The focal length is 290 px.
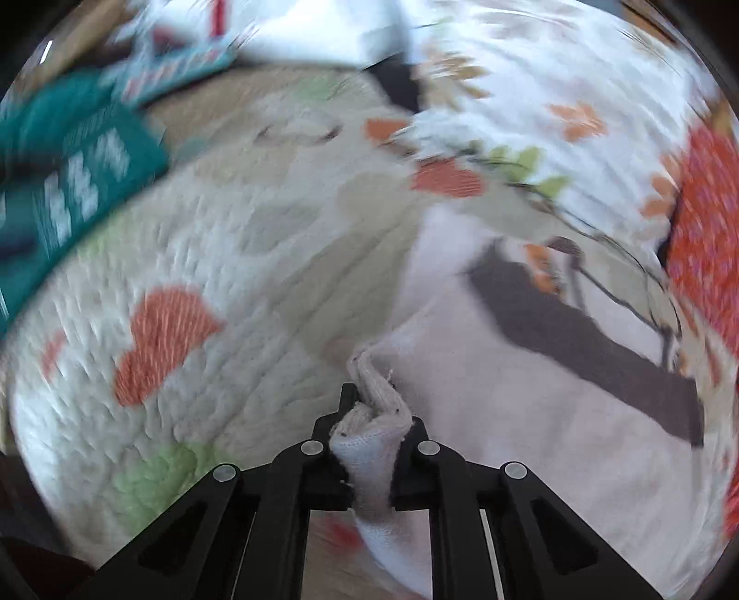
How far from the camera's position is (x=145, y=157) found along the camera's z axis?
20.8cm

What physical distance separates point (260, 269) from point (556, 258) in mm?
261

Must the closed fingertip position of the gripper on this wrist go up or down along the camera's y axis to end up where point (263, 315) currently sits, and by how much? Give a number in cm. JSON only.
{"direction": "up", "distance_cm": 3.8}

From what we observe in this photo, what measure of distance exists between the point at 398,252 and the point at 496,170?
0.20 meters

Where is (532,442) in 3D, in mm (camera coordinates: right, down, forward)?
(102, 76, 139)

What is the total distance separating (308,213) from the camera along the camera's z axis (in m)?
0.22

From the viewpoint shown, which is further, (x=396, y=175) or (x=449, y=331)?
(x=396, y=175)

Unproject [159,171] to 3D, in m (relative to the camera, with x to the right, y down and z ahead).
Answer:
(-0.239, -0.171, 0.233)

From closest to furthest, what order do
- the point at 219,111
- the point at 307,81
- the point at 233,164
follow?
the point at 233,164, the point at 219,111, the point at 307,81

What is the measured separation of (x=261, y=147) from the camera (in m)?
0.27

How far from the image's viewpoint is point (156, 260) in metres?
0.18

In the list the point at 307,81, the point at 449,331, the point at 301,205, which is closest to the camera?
the point at 449,331

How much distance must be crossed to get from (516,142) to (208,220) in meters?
0.34

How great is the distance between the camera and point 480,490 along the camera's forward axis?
0.06 meters

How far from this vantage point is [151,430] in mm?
116

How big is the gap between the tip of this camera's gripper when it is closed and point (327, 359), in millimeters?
42

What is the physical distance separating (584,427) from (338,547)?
17.1 cm

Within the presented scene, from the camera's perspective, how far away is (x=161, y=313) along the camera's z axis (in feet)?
0.52

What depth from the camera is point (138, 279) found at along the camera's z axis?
0.17m

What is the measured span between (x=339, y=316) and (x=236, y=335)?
0.213 feet

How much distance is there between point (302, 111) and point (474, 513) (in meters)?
0.47

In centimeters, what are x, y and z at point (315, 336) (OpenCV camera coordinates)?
(-2.9, 1.1, 16.9)

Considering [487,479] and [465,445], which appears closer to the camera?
[487,479]

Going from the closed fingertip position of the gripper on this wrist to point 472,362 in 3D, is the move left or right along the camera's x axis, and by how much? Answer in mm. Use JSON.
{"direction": "right", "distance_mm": 65}

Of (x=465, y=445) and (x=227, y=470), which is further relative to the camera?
(x=465, y=445)

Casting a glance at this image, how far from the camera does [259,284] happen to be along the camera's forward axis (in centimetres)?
17.6

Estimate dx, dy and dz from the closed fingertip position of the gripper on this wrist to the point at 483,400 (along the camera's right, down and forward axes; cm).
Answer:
(6.9, 1.3, 2.3)
